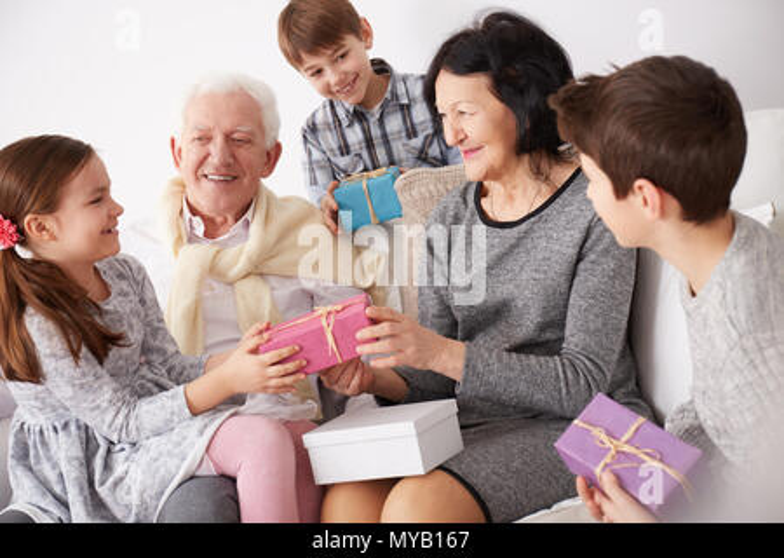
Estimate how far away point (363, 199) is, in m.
2.086
